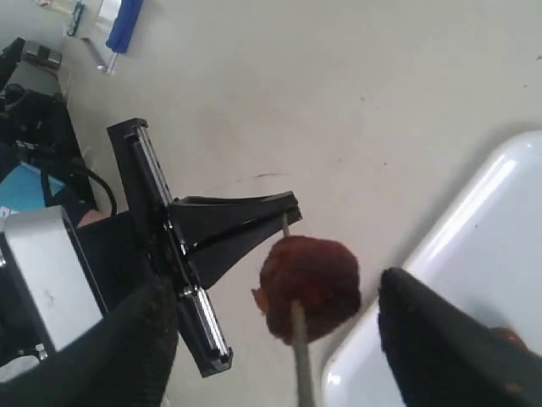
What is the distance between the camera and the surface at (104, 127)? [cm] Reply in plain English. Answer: Measured from the camera, the surface at (104, 127) is 104.5 cm away.
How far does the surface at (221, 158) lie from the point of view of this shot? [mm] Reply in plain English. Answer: The surface at (221, 158) lies at roughly 571 mm from the camera.
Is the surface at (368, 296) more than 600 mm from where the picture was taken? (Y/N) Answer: N
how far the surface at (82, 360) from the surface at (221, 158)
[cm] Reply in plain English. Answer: In the real scene, the surface at (82, 360) and the surface at (221, 158) are separated by 50.0 cm, point to point.
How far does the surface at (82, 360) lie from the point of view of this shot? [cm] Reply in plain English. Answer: Looking through the camera, the surface at (82, 360) is about 7.6 cm away.
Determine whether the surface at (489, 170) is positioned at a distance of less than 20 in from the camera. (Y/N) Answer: Y
